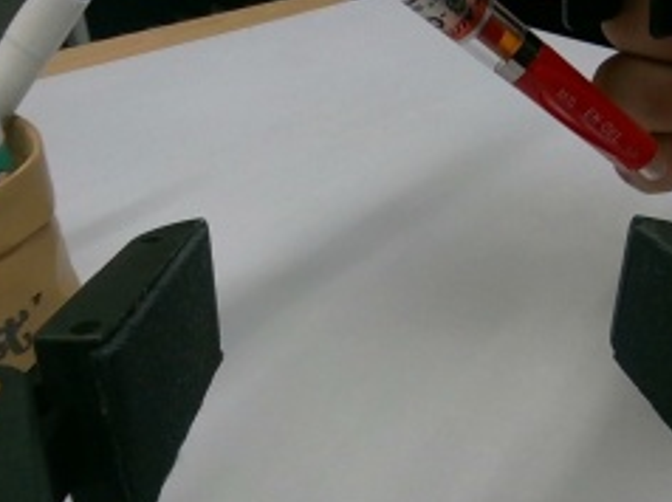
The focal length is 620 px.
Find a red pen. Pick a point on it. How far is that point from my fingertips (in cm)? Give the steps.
Where the fingertips would meet: at (430, 298), depth ≈ 11.2 cm
Red pen: at (543, 69), depth ≈ 13.6 cm
Forward = object depth − fingertip depth = 13.6 − 11.2 = 2.4 cm
Right of the fingertips ≈ 2.8 cm
Down from the fingertips ≈ -5.1 cm
Straight-line distance = √(forward² + right² + down²) = √(2.4² + 2.8² + (-5.1)²) = 6.3 cm
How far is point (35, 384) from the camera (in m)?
0.075
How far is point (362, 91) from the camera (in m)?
0.417
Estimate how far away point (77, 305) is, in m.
0.080
